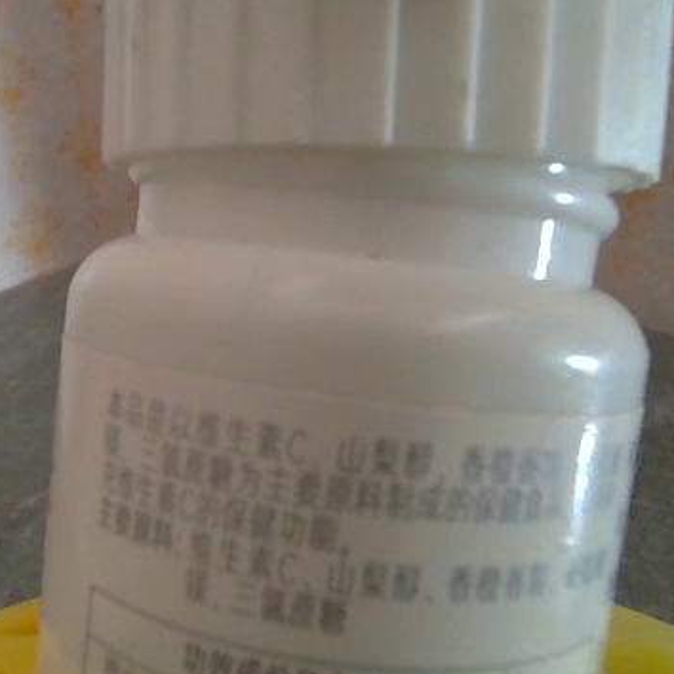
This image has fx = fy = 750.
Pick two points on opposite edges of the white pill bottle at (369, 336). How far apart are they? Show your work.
True size ~ 4.7 cm
Edge pixels: (66, 312), (647, 358)
Size in pixels = sqrt((647 - 66)**2 + (358 - 312)**2) = 583 px
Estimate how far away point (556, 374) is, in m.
0.053
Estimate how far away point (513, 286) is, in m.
0.055
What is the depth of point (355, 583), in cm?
5.1
